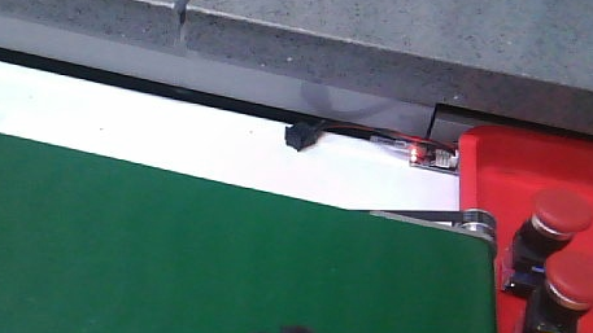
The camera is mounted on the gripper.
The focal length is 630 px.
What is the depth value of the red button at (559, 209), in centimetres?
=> About 40.7cm
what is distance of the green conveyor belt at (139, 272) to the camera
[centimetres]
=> About 35.0cm
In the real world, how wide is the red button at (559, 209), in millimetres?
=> About 36mm
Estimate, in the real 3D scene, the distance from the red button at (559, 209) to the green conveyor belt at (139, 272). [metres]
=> About 0.264m
